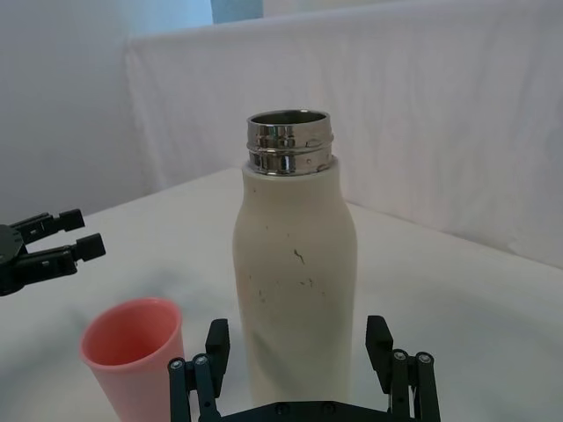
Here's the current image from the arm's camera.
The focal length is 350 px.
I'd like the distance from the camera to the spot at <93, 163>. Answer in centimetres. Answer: 93.1 cm
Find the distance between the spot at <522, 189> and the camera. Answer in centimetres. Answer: 40.5 cm
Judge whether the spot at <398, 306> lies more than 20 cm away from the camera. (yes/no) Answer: yes
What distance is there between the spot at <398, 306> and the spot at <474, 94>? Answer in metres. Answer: 0.263 m
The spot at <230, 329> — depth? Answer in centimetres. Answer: 35.3 cm
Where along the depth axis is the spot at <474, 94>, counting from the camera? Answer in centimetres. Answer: 40.4 cm
